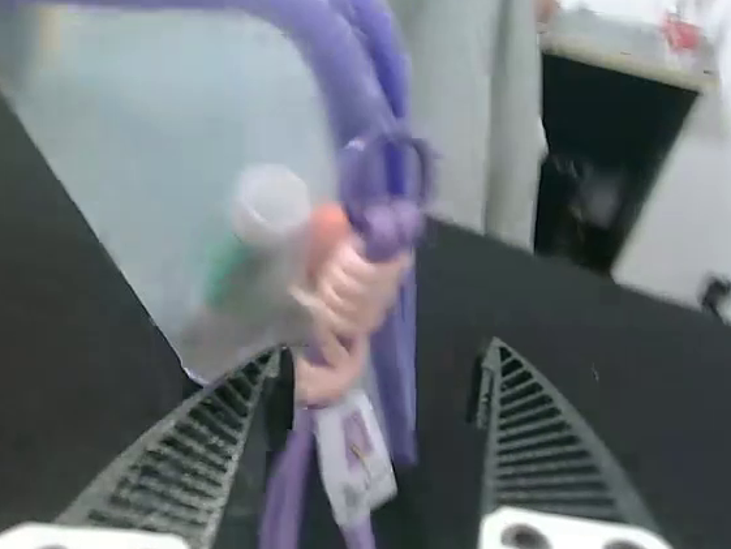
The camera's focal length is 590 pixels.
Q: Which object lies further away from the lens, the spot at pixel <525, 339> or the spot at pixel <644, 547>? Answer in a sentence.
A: Of the spot at pixel <525, 339> and the spot at pixel <644, 547>, the one with the larger depth is the spot at pixel <525, 339>.
